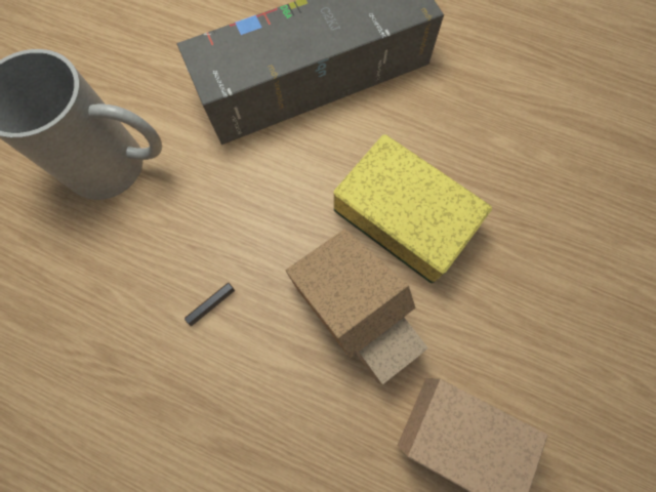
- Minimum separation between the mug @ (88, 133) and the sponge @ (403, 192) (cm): 14
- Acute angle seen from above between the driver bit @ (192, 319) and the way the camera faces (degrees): 51
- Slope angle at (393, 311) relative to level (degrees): 58
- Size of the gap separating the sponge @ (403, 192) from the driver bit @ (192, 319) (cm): 11
